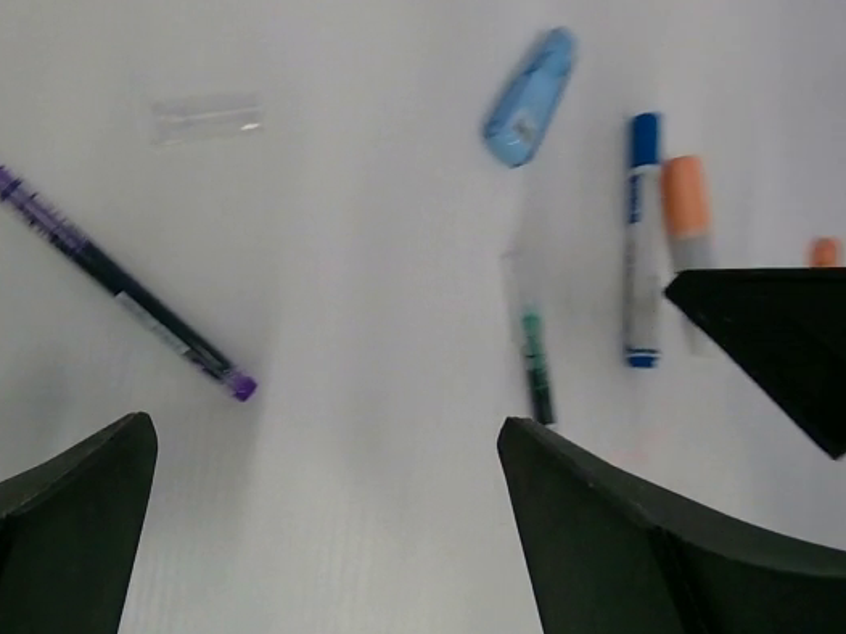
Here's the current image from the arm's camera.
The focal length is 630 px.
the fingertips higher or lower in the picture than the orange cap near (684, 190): lower
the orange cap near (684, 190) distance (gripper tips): 308 millimetres
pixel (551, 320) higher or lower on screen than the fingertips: higher
